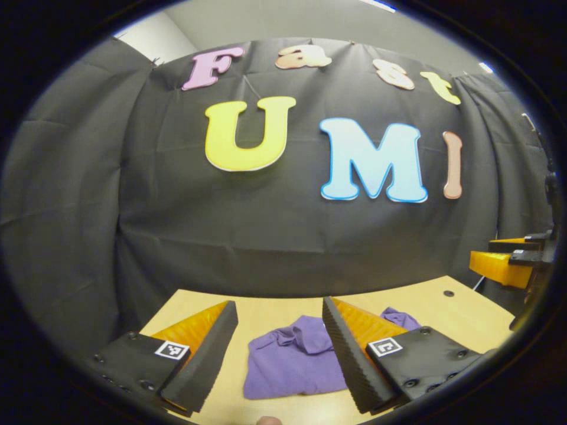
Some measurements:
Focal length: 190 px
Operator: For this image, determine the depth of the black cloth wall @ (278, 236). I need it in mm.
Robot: approximately 648 millimetres
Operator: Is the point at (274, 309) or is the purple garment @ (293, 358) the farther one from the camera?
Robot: the point at (274, 309)
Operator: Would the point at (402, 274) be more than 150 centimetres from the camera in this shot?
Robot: no
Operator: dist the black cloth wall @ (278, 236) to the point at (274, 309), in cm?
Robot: approximately 28.7 centimetres
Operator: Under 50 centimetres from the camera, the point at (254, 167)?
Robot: no
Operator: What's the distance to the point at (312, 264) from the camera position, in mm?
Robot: approximately 640 millimetres
